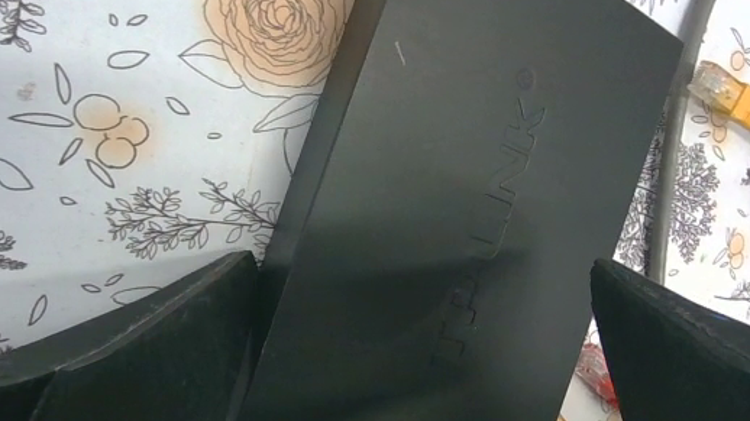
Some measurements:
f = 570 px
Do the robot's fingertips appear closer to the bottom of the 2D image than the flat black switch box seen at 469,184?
yes
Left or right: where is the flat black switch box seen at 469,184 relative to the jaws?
right
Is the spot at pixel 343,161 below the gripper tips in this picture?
no
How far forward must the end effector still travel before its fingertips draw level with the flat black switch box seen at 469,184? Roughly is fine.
~2 centimeters
